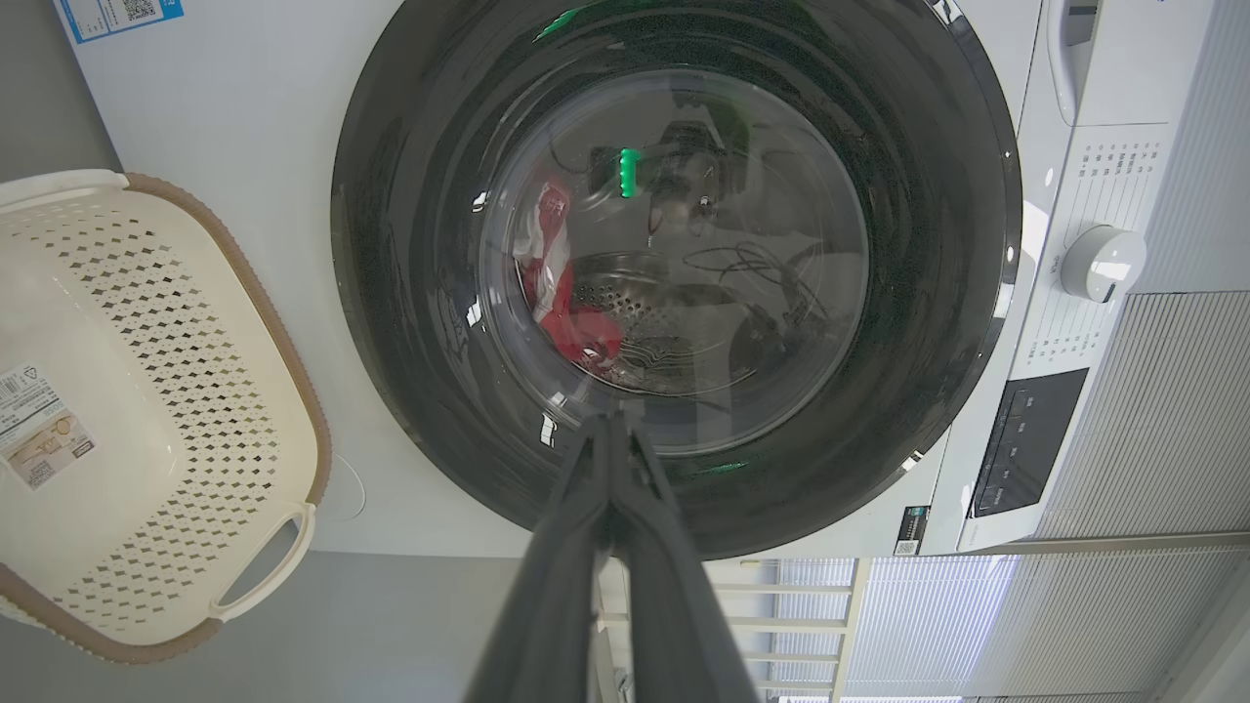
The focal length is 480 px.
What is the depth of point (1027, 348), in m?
0.384
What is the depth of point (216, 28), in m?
0.302
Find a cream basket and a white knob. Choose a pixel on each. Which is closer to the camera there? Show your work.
Cream basket: pixel (167, 440), depth ≈ 39.8 cm
White knob: pixel (1104, 260), depth ≈ 33.7 cm
Depths: 33.7 < 39.8
Closer to the camera: white knob
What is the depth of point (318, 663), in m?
0.569
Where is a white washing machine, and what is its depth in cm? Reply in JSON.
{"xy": [384, 130], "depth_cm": 29.2}
